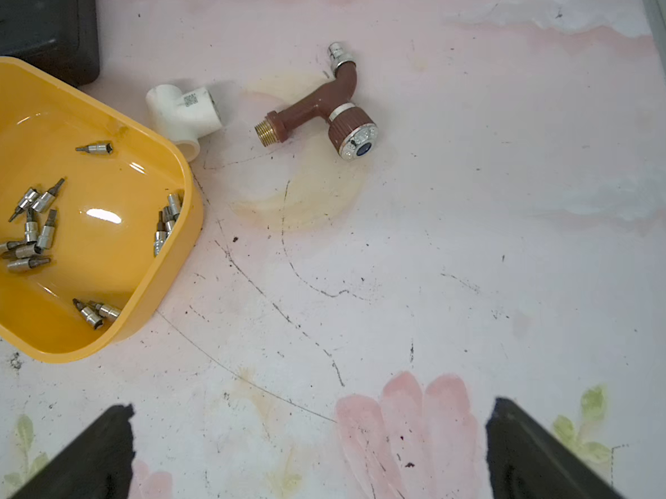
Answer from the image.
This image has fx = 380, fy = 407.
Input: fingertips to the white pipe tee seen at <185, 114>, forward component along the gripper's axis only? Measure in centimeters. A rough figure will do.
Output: 26 cm.
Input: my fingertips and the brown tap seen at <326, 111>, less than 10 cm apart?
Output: No.
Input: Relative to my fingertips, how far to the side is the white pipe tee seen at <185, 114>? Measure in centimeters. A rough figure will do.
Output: Left by 11 cm.
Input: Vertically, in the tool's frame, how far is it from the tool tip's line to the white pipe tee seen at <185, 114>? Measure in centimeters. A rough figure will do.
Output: Up by 1 cm.
